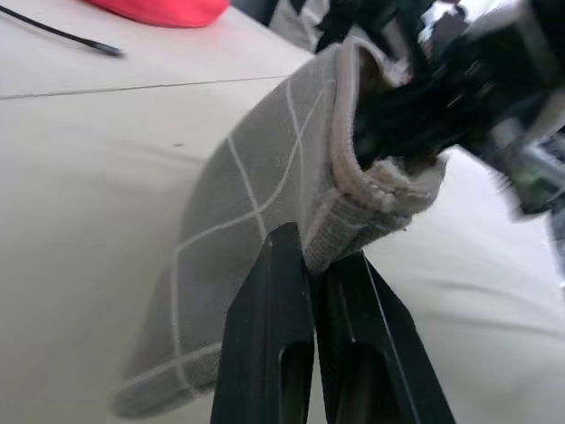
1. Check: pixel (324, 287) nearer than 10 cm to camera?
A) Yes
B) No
A
